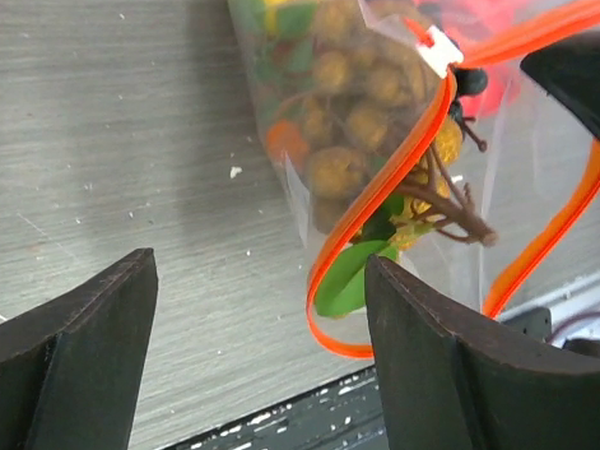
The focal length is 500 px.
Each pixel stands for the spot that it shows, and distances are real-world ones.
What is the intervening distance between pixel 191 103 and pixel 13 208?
5.34 inches

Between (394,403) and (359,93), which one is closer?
(394,403)

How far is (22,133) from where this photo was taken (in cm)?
29.0

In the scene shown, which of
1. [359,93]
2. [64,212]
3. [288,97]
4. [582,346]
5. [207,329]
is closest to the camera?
[359,93]

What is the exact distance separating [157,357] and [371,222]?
0.215 metres

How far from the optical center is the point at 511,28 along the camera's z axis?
17.8cm

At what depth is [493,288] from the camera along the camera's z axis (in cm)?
25.9

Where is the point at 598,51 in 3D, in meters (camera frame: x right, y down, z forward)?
(0.106, -0.062, 0.181)

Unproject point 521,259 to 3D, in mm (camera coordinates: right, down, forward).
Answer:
(106, 16, 247)

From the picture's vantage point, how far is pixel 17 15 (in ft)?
0.924

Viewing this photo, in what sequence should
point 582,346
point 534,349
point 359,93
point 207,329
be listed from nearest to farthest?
point 534,349 < point 359,93 < point 207,329 < point 582,346

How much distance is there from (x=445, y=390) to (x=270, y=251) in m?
0.313

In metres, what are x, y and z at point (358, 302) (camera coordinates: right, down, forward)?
(0.025, 0.034, 0.222)

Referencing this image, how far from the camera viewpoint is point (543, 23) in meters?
0.173

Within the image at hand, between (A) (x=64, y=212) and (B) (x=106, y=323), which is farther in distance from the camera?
(A) (x=64, y=212)

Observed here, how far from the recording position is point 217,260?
37.0 cm

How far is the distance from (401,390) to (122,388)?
0.062 m

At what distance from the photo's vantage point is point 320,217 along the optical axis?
0.793 ft

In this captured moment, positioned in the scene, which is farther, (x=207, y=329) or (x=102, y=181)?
(x=207, y=329)

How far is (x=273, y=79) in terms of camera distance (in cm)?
29.9

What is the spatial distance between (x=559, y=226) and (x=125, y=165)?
256mm

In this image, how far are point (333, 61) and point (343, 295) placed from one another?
0.381 feet

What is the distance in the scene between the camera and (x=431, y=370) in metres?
0.093
